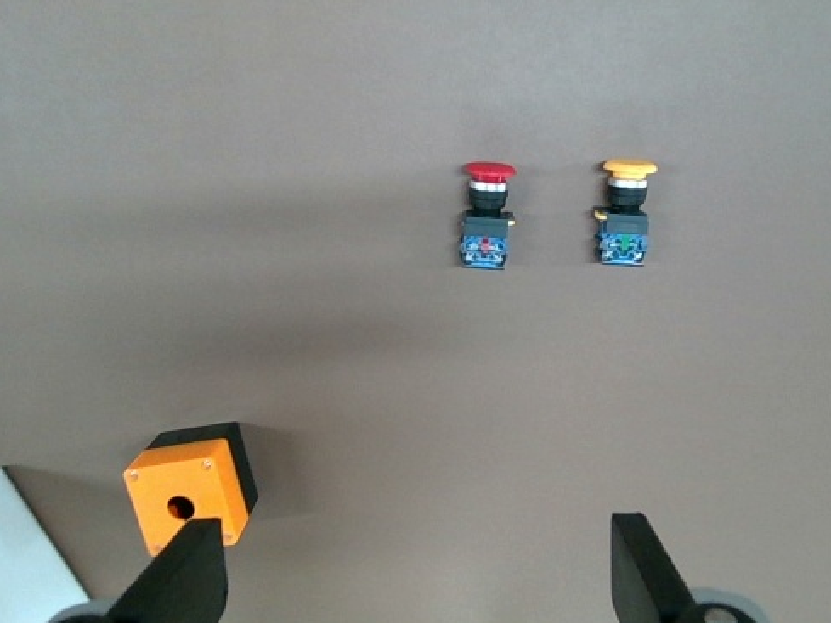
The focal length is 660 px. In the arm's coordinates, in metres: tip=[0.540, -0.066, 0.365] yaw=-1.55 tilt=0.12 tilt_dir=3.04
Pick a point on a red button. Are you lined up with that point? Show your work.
Red button: at (485, 170)
Spot straight below the gripper: (449, 255)
Gap right in the picture ≈ 0.027 m
Gap up in the picture ≈ 0.067 m
Picture right, in the arm's axes = (cos(yaw), sin(yaw)) = (cos(-1.55), sin(-1.55)) = (0.021, -1.000)
Picture up, in the arm's axes = (-sin(yaw), cos(yaw)) = (1.000, 0.021)
Move = gap right × picture right + gap up × picture up = 0.027 × (0.021, -1.000) + 0.067 × (1.000, 0.021) = (0.068, -0.026) m
Goal = tip + move = (0.540, -0.066) + (0.068, -0.026) = (0.608, -0.092) m
Distance to move = √(0.068² + (-0.026)²) = 0.073 m
Lined up (within 0.02 m)? 0.073 ≥ 0.02, so no
